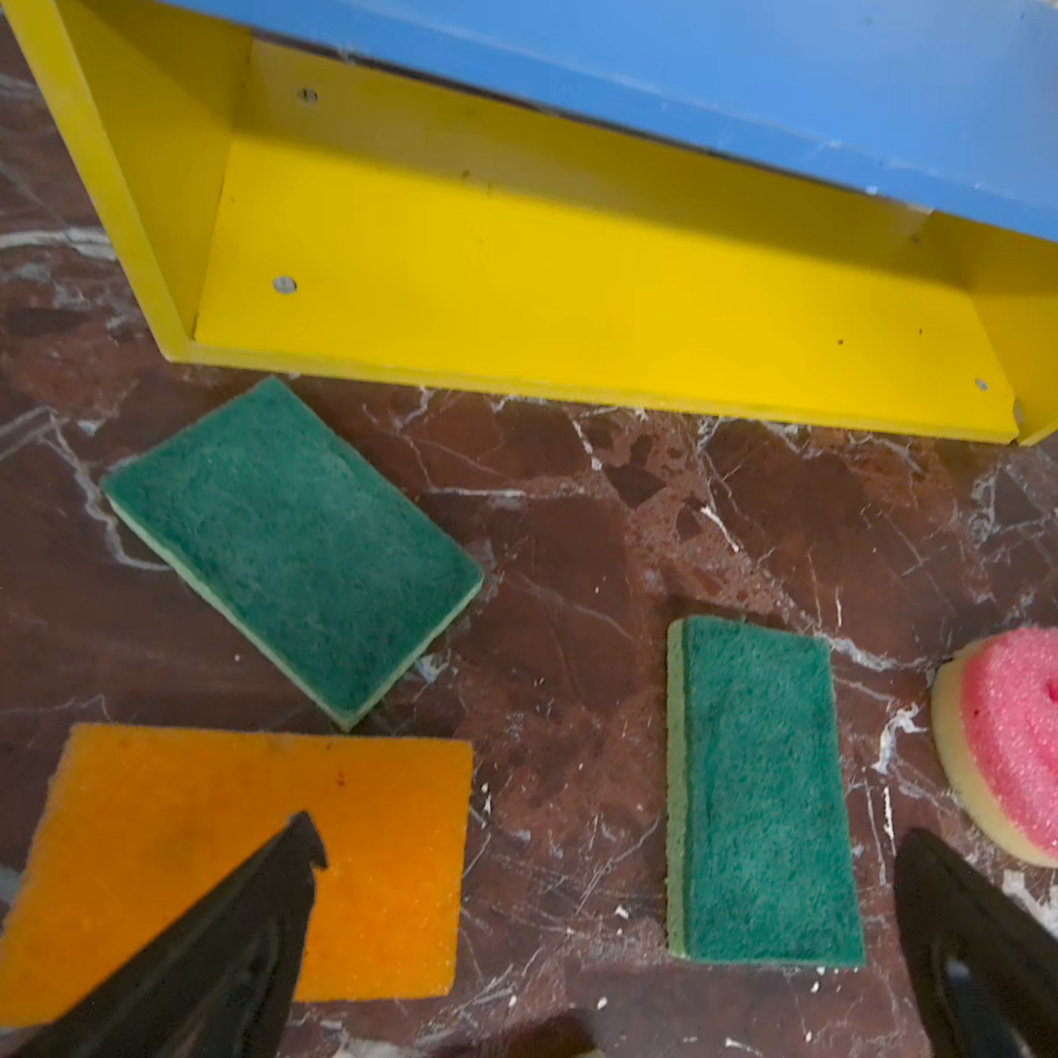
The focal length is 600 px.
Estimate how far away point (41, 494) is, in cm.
21.5
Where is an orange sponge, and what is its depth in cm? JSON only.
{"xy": [172, 825], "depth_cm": 17.2}
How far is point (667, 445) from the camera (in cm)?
31.4
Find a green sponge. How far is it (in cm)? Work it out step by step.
Location: (763, 787)
Endpoints: (668, 792), (843, 792)
Size in pixels = 843 - 668 = 175 px
True size ≈ 7.2 cm
Depth = focal length · true size / size in pixels = 600 · 7.2 / 175 = 24.7 cm
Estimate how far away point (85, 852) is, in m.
0.16
